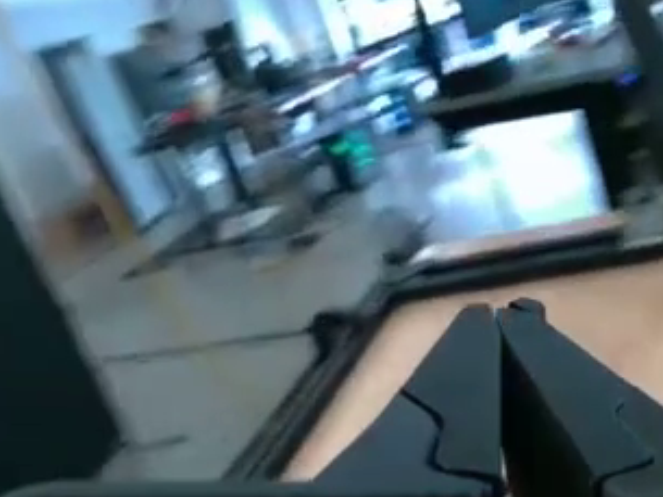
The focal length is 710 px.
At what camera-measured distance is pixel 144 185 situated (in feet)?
14.291

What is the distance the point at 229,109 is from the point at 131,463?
219.8 cm

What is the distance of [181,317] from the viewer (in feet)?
11.757

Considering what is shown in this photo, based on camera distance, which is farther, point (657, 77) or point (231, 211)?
point (231, 211)

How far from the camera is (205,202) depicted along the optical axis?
4.255 m

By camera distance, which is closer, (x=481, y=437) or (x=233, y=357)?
(x=481, y=437)

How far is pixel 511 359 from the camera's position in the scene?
8.7 centimetres

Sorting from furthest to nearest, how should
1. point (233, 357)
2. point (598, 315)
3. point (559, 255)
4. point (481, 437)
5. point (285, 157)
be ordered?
point (285, 157), point (233, 357), point (559, 255), point (598, 315), point (481, 437)

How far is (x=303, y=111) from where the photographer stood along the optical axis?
164.35 inches

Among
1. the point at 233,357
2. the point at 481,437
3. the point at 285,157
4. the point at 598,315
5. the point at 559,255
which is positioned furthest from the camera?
the point at 285,157

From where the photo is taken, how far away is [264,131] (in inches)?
160.50

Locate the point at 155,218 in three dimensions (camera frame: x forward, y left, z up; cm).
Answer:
(441.0, 104.1, 19.2)

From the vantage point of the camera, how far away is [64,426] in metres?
2.302

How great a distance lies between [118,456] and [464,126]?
1.777 metres

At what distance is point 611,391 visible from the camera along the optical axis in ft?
0.240

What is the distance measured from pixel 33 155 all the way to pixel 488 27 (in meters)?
3.509

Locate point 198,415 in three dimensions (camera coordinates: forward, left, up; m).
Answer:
(2.526, 0.441, -0.568)

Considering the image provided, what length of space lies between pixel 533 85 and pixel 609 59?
5.17 inches

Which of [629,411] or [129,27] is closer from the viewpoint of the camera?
[629,411]

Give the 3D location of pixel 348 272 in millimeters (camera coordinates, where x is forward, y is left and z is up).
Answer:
(3326, -92, -108)

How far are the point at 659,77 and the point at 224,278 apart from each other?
11.137 feet

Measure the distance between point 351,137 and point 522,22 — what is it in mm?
3063

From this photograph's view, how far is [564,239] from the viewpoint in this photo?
81.3 cm
